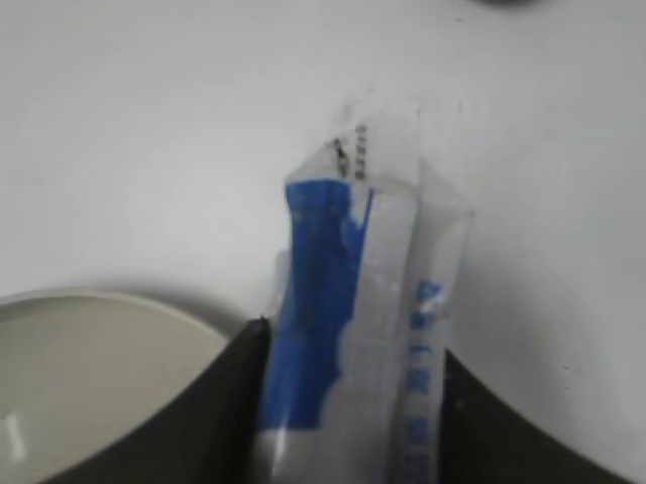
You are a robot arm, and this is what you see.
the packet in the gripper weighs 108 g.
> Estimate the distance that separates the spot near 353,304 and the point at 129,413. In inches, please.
7.0 in
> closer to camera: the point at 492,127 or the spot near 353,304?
The spot near 353,304
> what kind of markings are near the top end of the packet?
there are small dark printed characters on it.
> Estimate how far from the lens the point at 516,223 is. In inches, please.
9.3 in
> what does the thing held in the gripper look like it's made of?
thin, crinkly plastic
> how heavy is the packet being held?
108 g
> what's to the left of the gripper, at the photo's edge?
a pale round dish or plate
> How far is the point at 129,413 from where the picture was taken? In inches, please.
8.5 in
